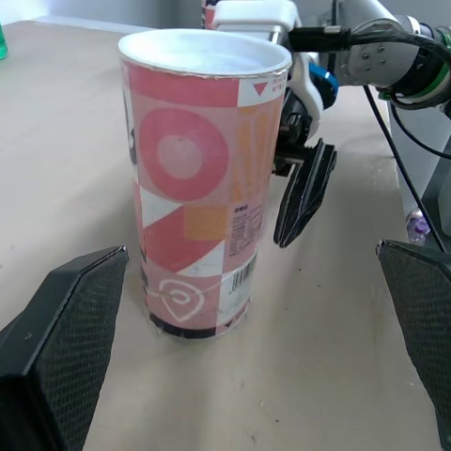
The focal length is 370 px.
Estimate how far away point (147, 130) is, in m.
0.141
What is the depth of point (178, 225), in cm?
16.1
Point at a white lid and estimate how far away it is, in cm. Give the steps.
Pixel: (194, 52)
Edges: (118, 45), (290, 59)
Size in the image = sqrt((290 - 118)^2 + (59 - 45)^2) = 173 px
True size: about 6.6 cm
Depth = focal length * true size / size in the image = 370 * 6.6 / 173 = 14.1 cm
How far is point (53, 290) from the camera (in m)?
0.071
